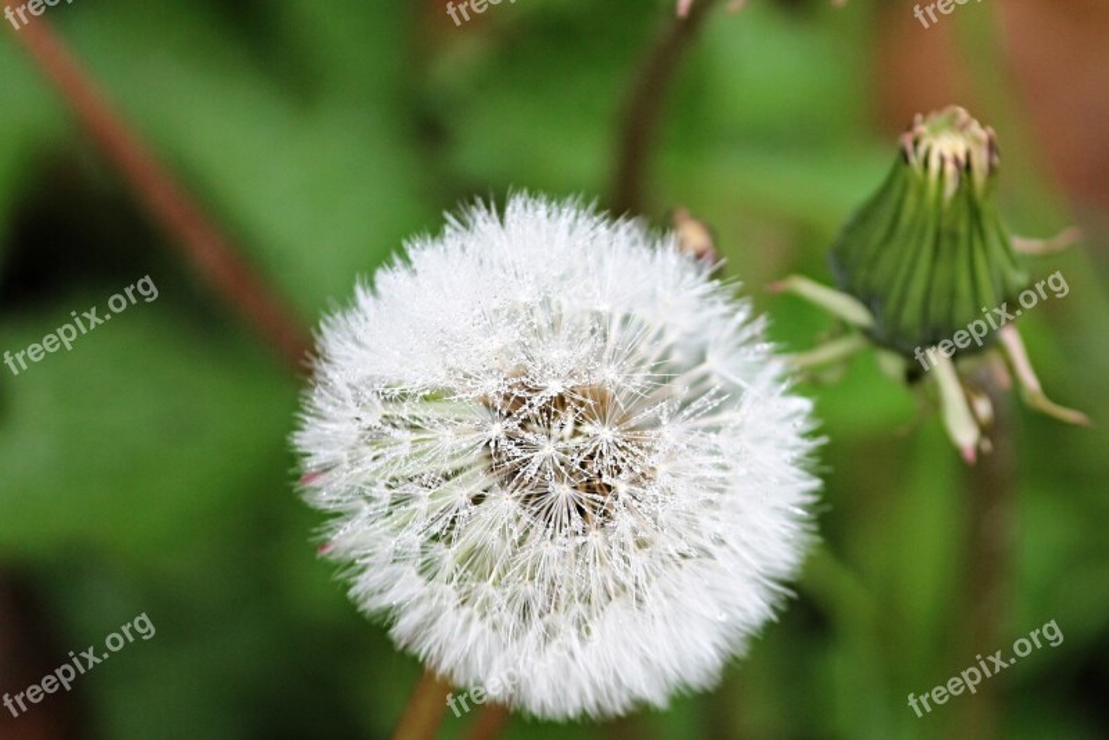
**Question:** the white dandelion puff at column 557, row 462, width
(in inches)
**Answer:** ~1.7 inches

**Question:** What does the green flower bud at column 930, row 237 measure across? (in inches)
**Answer:** ~0.6 inches

**Question:** How long is the green flower bud at column 930, row 237 physically? (in inches)
**Answer:** ~0.9 inches

